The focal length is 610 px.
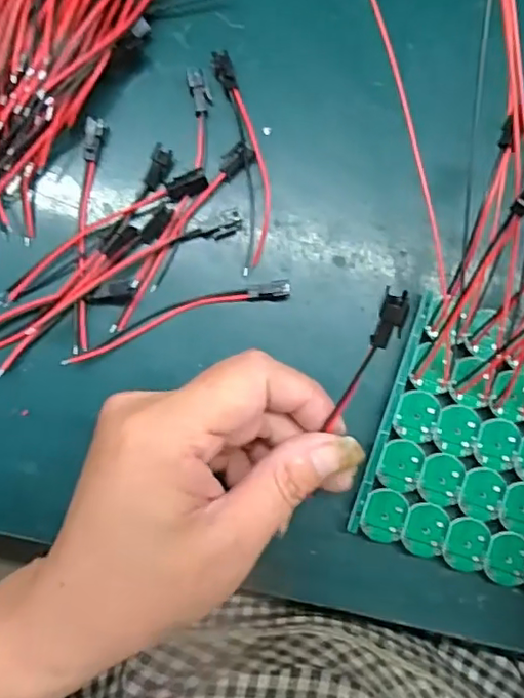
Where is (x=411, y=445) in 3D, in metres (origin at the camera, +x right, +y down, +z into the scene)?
(0.064, 0.041, 0.261)

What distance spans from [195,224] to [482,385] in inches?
5.68

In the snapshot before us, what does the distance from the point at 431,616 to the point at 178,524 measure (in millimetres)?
138

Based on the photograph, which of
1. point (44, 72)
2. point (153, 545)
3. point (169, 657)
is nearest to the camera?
point (153, 545)

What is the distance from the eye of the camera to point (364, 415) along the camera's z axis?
0.893ft

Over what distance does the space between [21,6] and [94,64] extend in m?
0.04

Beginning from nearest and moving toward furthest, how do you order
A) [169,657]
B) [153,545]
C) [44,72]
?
[153,545] < [44,72] < [169,657]

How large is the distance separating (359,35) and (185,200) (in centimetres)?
11.4

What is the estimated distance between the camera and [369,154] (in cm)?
28.0

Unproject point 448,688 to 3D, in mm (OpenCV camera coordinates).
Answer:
(100, 181, 329)

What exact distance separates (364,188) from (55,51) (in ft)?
0.47

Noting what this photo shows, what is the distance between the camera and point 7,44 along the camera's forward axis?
0.25m

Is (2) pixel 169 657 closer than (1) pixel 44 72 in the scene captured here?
No

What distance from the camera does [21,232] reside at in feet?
0.88

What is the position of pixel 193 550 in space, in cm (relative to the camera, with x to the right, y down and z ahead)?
(-2.2, 6.4, 19.6)

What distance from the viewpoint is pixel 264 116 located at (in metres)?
0.28

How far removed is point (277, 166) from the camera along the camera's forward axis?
0.28m

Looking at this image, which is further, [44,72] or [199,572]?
[44,72]

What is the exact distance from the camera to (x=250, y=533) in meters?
0.20

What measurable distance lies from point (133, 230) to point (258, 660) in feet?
0.72

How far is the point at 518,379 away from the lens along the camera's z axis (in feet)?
0.86

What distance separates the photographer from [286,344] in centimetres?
27.4

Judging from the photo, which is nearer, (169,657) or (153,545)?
(153,545)
